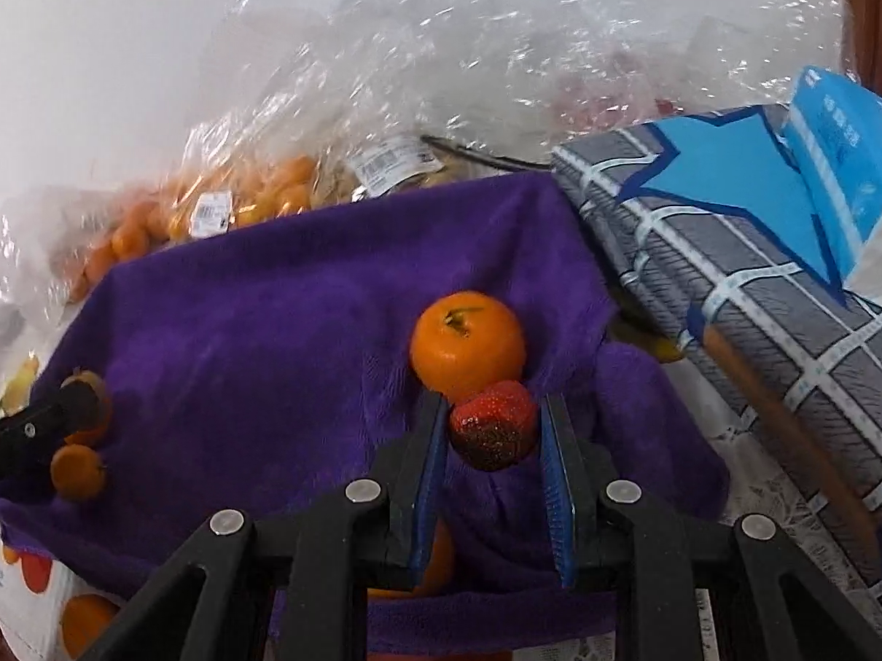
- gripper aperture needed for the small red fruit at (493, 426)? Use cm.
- 2.3 cm
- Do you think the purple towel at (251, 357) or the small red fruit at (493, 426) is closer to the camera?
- the small red fruit
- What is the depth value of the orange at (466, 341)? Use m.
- 0.151 m
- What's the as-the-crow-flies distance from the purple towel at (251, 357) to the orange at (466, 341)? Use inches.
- 5.1 in
